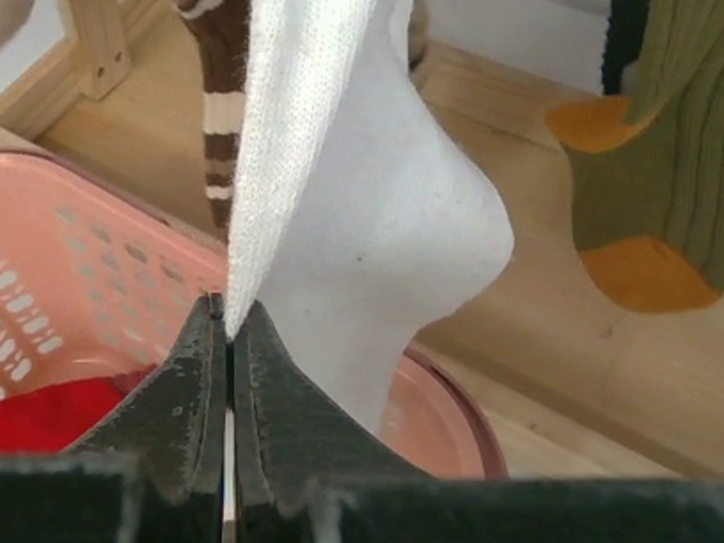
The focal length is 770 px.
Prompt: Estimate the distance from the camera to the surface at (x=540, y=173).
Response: Approximately 54.5cm

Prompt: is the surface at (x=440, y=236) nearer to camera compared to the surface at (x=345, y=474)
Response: No

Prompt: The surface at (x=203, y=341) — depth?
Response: Approximately 11.3cm

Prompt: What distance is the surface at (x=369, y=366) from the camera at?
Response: Approximately 17.6cm

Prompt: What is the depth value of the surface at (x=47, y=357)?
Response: Approximately 44.2cm

